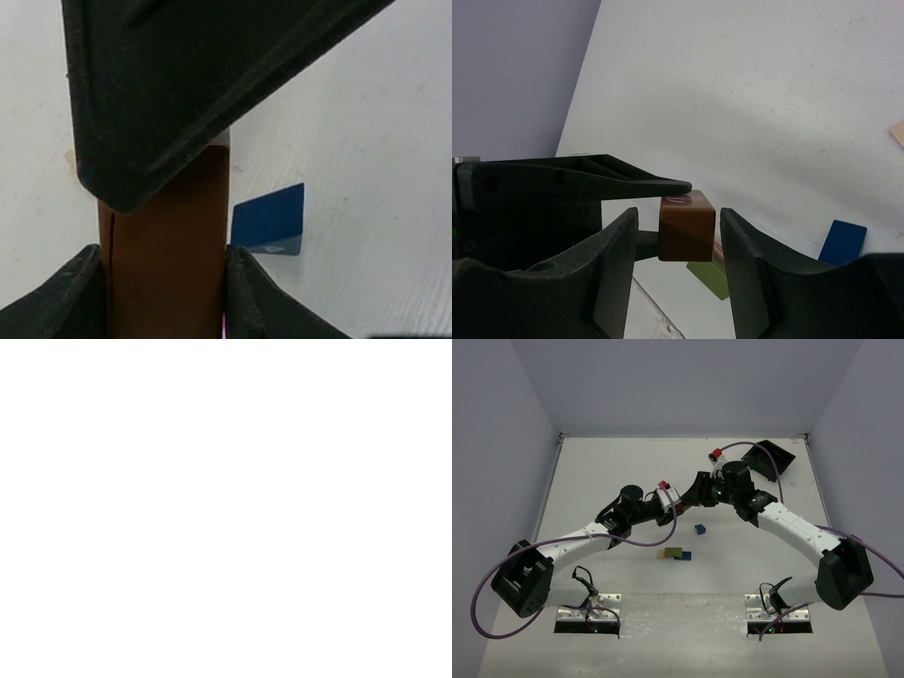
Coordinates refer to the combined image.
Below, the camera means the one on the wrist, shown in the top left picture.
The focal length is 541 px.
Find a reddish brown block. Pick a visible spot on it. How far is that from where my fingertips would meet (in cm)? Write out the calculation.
Where the fingertips would meet: pixel (160, 287), depth ≈ 14.8 cm
Reddish brown block: pixel (168, 277), depth ≈ 14.0 cm
Ahead = object depth − fingertip depth = 14.0 − 14.8 = -0.8 cm
Right of the fingertips ≈ 0.2 cm
Down from the fingertips ≈ -0.4 cm
Distance = √(ahead² + right² + down²) = √((-0.8)² + 0.2² + (-0.4)²) = 0.9 cm
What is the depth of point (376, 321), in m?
0.294
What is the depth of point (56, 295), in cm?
12.0
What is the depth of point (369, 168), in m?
0.333
